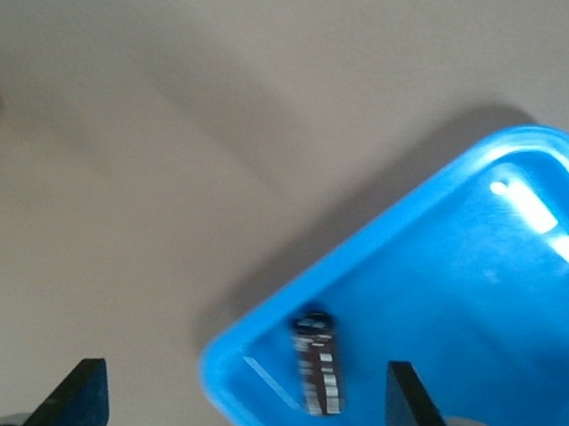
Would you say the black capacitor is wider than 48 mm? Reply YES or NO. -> NO.
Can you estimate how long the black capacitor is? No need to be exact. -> 67 mm.
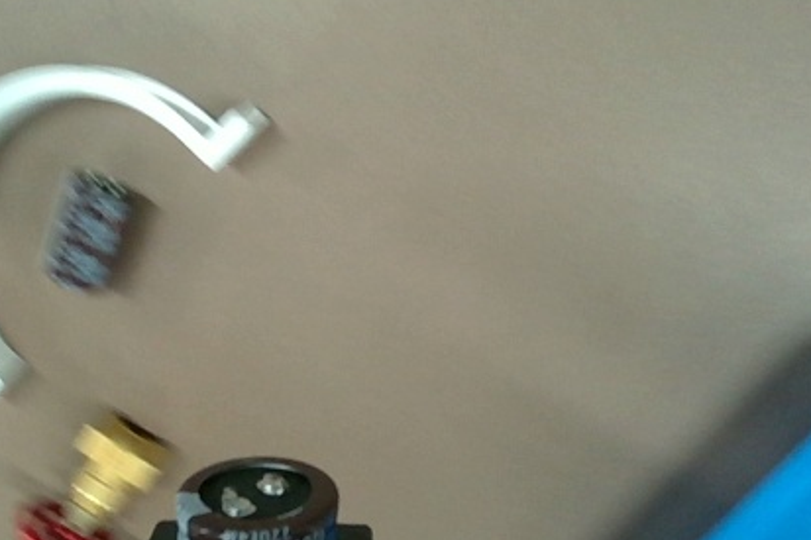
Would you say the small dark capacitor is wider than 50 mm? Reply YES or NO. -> NO.
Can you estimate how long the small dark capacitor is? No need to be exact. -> 50 mm.
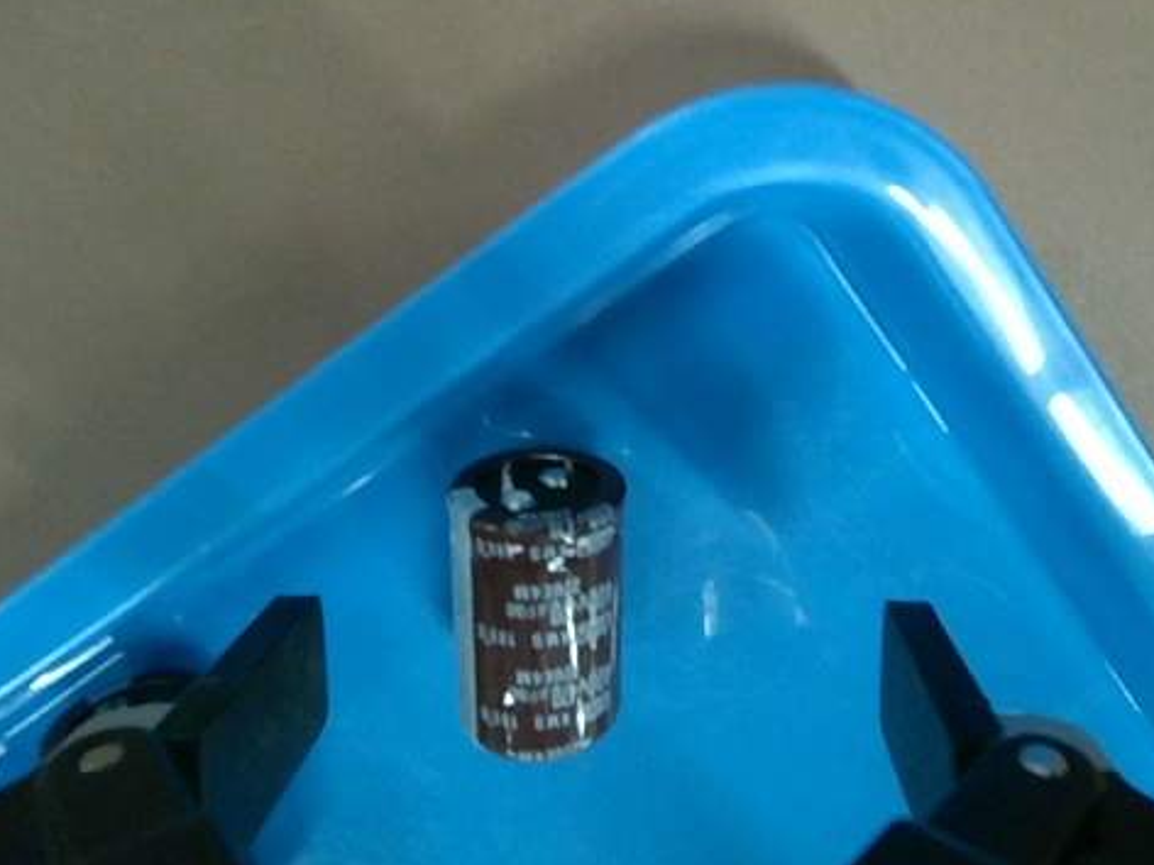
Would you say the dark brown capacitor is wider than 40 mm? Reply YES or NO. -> NO.
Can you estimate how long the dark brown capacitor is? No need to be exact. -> 52 mm.
